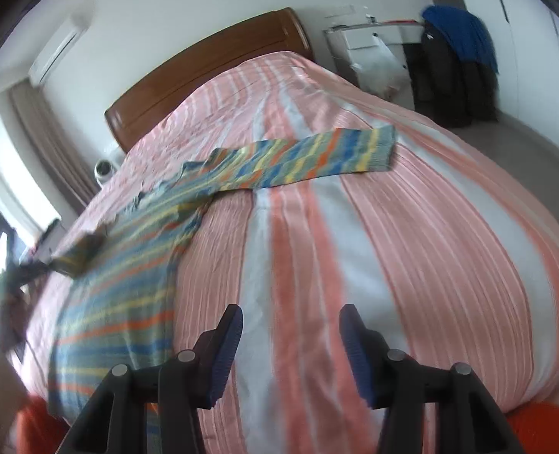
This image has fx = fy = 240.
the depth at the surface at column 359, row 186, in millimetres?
211 millimetres
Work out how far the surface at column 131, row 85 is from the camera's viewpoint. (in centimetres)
151.6 centimetres
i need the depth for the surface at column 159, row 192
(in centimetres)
44.5 centimetres
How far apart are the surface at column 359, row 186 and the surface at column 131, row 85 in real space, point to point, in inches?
90.1 inches
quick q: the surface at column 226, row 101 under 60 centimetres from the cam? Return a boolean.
False
